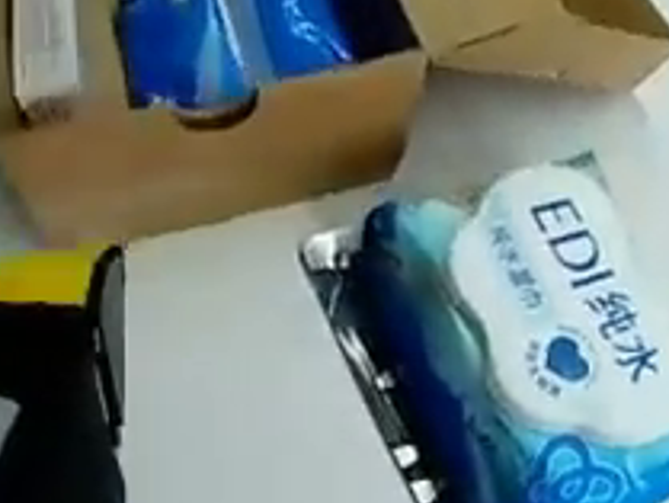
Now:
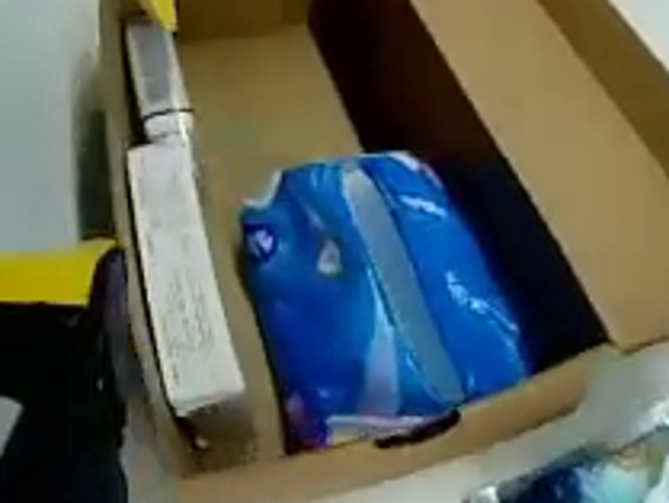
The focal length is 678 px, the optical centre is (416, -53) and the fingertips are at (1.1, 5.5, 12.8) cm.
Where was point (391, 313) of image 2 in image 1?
[224, 24]
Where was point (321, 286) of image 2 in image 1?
[171, 10]
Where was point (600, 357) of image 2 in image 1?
[408, 64]
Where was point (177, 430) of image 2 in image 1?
[14, 113]
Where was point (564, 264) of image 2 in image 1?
out of view
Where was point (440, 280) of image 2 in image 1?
[277, 4]
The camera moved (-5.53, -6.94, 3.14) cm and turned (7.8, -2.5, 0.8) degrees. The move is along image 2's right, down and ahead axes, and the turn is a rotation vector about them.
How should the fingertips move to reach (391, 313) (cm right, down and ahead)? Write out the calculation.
Match in image 1: (224, 24)
Lens distortion: too large to triangulate
Depth ≈ 22.9 cm
Right of the camera ≈ -0.9 cm
Down from the camera ≈ 13.8 cm
Offset = (right, down, depth) - fingertips = (-0.9, 13.8, 22.9) - (1.1, 5.5, 12.8) = (-2.0, 8.3, 10.1) cm
Would the fingertips close on that exact spot? no
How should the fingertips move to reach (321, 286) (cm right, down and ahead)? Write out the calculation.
Match in image 1: (171, 10)
Lens distortion: too large to triangulate
Depth ≈ 25.0 cm
Right of the camera ≈ -3.9 cm
Down from the camera ≈ 13.8 cm
Offset = (right, down, depth) - fingertips = (-3.9, 13.8, 25.0) - (1.1, 5.5, 12.8) = (-5.0, 8.3, 12.2) cm
Would the fingertips close on that exact spot? no
